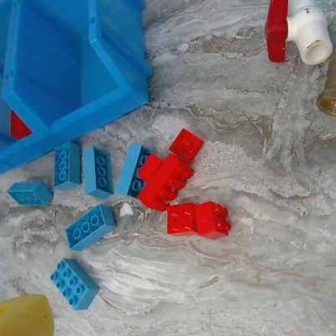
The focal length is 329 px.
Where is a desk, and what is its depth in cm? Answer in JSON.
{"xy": [275, 275], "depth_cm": 30.9}
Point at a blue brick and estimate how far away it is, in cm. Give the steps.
Position in the image: (91, 226)
Edge pixels: (68, 244), (113, 211)
Size in the image = √((113 - 68)² + (244 - 211)²) = 56 px
Physical size ≈ 7.2 cm
Depth = focal length · physical size / size in the image = 329 · 7.2 / 56 = 42.3 cm
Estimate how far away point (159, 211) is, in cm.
39.2
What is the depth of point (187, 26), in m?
0.459
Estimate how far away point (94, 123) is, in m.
0.447
